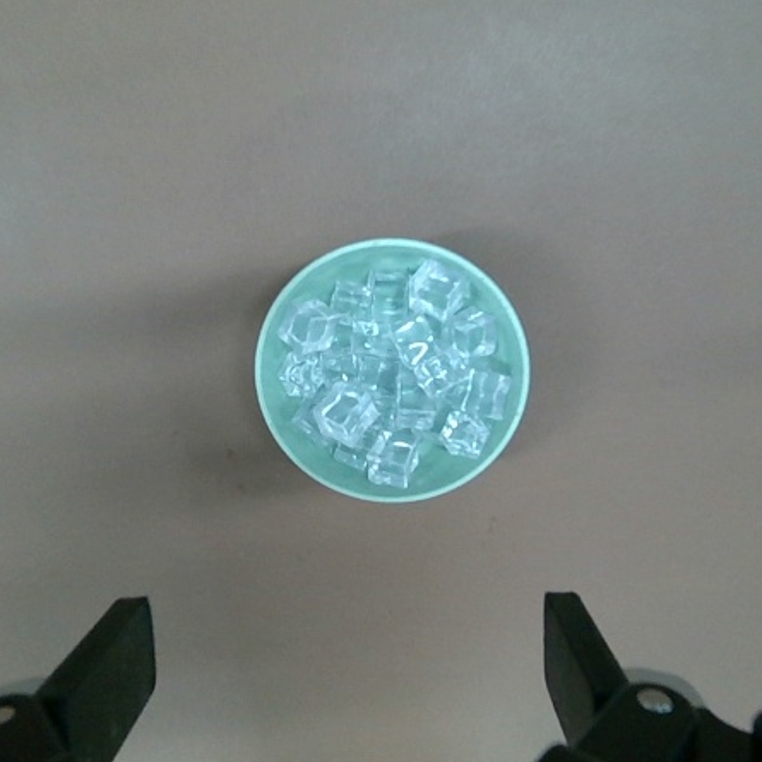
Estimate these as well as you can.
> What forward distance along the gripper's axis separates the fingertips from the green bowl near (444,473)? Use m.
approx. 0.18 m
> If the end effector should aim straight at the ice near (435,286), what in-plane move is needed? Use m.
0.03 m right, then 0.08 m up
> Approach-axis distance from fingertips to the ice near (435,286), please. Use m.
approx. 0.17 m
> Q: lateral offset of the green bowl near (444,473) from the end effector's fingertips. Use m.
0.04 m right
